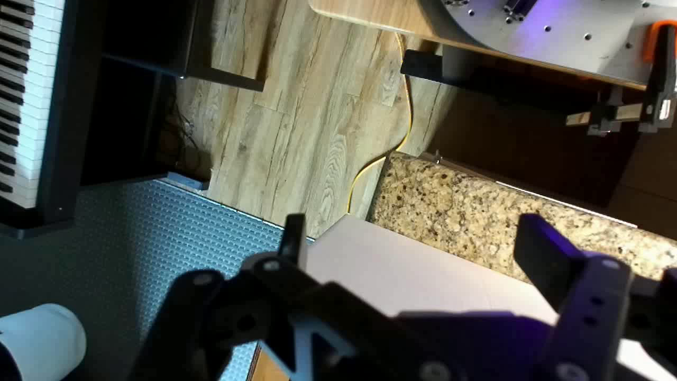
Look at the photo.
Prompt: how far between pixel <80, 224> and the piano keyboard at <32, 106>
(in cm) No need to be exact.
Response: Straight line: 113 centimeters.

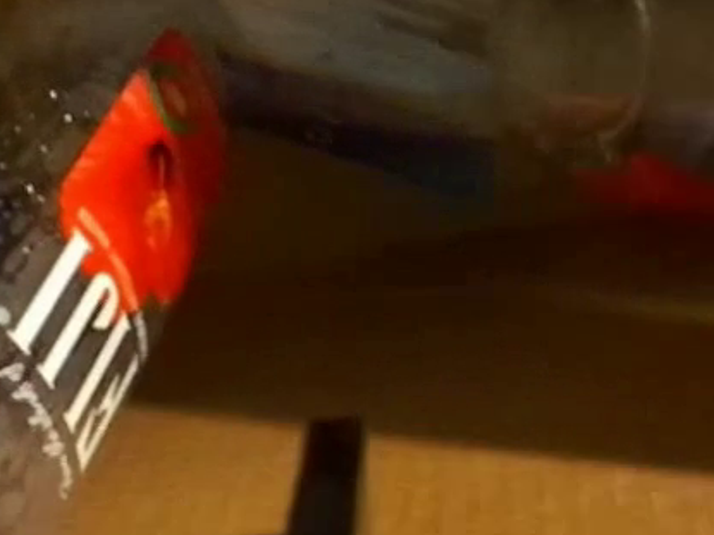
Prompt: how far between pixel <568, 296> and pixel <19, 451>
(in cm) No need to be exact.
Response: Straight line: 16 centimeters.

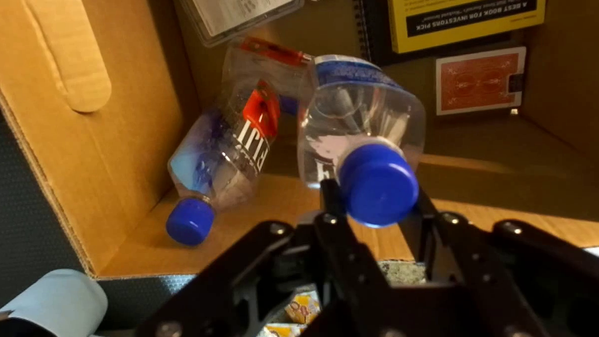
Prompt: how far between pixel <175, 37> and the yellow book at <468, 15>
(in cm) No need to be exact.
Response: Straight line: 31 centimeters.

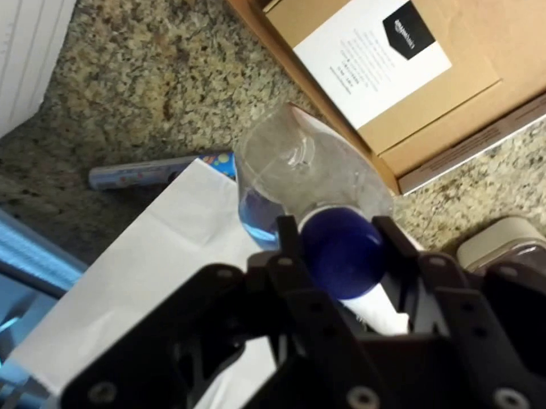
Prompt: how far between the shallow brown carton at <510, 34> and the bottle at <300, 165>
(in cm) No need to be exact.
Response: Straight line: 41 centimeters.

